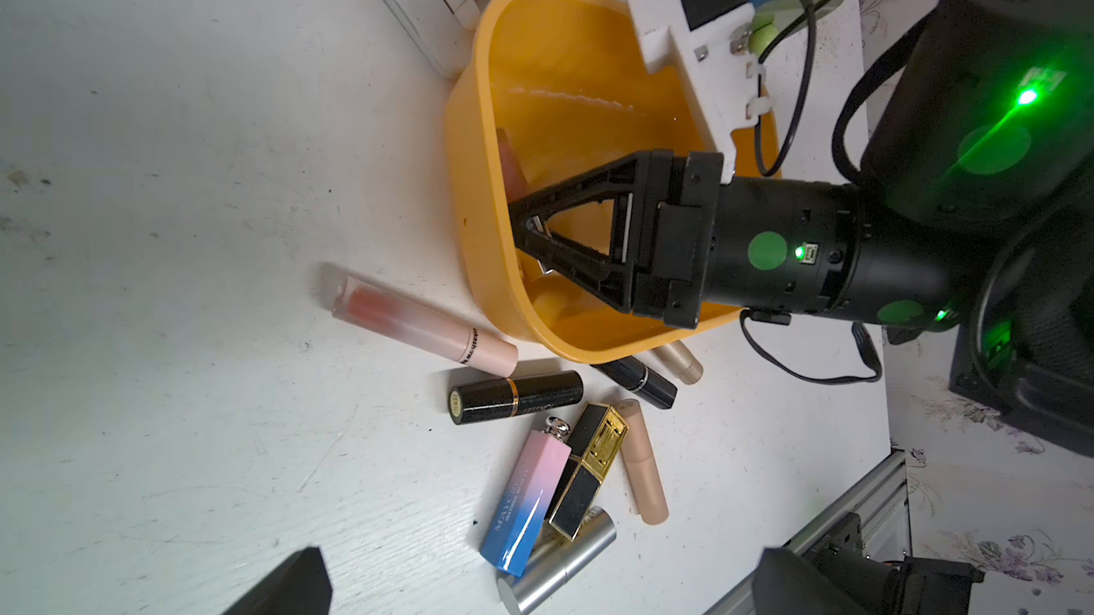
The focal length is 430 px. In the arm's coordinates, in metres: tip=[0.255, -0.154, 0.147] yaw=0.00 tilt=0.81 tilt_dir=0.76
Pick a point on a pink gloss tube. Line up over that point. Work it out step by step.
Pink gloss tube: pixel (394, 316)
Where the gripper would land: (380, 457)
Error right in the picture ≈ 0.001 m
Error up in the picture ≈ 0.061 m
Picture right, in the arm's axes = (cos(yaw), sin(yaw)) = (cos(0.00), sin(0.00)) = (1.000, 0.000)
Picture up, in the arm's axes = (-sin(yaw), cos(yaw)) = (0.000, 1.000)
Move = error right × picture right + error up × picture up = 0.001 × (1.000, 0.000) + 0.061 × (0.000, 1.000) = (0.001, 0.061) m
Goal = tip + move = (0.255, -0.154) + (0.001, 0.061) = (0.256, -0.093) m
Length of the move = √(0.001² + 0.061²) = 0.061 m
Lined up to begin with (within 0.02 m)? 0.061 ≥ 0.02, so no
